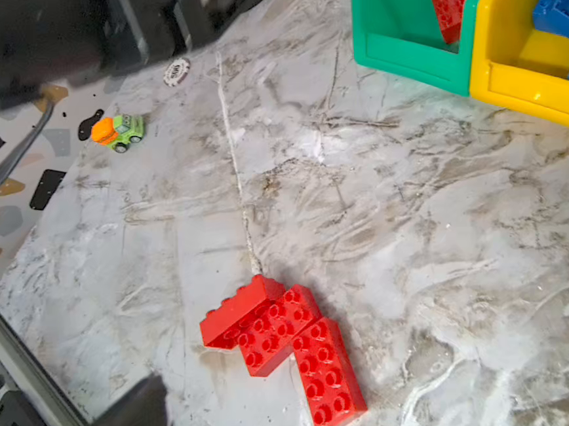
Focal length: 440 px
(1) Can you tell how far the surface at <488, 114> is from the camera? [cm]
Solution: roughly 32.3 centimeters
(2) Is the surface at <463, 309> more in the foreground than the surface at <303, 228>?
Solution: yes
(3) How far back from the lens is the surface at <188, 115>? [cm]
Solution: roughly 54.8 centimeters
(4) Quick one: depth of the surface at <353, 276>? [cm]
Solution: roughly 35.5 centimeters
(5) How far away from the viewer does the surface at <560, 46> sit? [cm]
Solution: roughly 29.7 centimeters
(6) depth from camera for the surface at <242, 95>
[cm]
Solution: roughly 50.4 centimeters
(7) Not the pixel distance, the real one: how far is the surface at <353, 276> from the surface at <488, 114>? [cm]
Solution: roughly 16.3 centimeters
